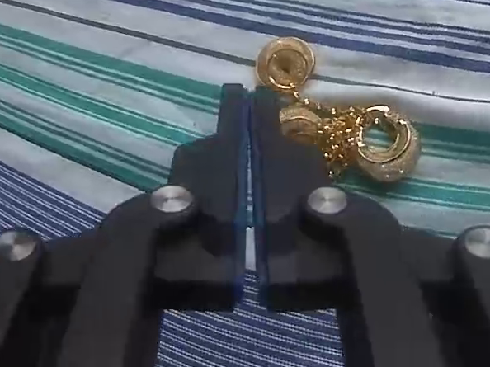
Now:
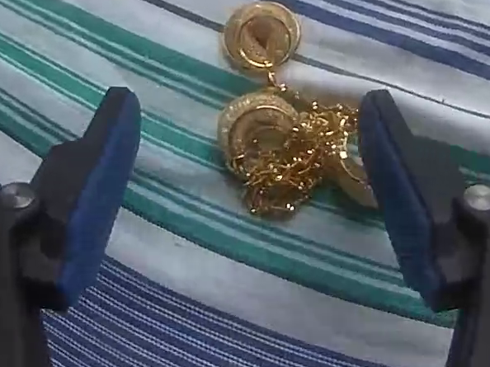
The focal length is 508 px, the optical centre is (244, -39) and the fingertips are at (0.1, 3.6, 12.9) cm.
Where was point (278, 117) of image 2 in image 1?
[306, 124]
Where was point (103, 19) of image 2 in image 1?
[162, 71]
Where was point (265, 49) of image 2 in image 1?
[289, 74]
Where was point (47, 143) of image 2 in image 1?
[133, 173]
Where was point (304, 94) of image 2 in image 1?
[324, 104]
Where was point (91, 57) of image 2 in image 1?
[157, 102]
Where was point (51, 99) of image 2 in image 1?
[131, 139]
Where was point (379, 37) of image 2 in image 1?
[377, 51]
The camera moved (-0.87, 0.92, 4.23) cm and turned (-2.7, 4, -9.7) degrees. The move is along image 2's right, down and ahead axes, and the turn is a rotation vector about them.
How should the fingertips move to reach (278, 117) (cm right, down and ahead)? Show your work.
Match in image 1: (306, 124)
Lens distortion: small
With the camera's turn undone = (306, 124) rotated by (2.7, -4, 9.7) degrees = (244, 102)
Parallax in x = 244 - 278 = -34 px
Pixels from centre = 244 - 244 = 0 px
Depth = (focal length * move right - pixels from centre * move ahead) / parallax = (508 * (-0.87) - 0 * 4.23) / (-34) = (-441.96 - 0) / (-34) = -441.96 / (-34) = 13.0 cm
Right of the camera = (x - centre x) * depth / focal length = (278 - 244) * 13.0 / 508 = 0.9 cm
Down from the camera = (y - centre y) * depth / focal length = (117 - (-39)) * 13.0 / 508 = 4.0 cm
Offset = (right, down, depth) - fingertips = (0.9, 4.0, 13.0) - (0.1, 3.6, 12.9) = (0.8, 0.4, 0.1) cm
Between the fingers? yes
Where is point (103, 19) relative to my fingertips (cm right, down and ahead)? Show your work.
Match in image 1: (162, 71)
Lens distortion: too large to triangulate
Depth ~ 15.9 cm
Right of the camera ~ -4.6 cm
Down from the camera ~ 1.9 cm
Offset = (right, down, depth) - fingertips = (-4.6, 1.9, 15.9) - (0.1, 3.6, 12.9) = (-4.7, -1.7, 3.0) cm
Between the fingers? no
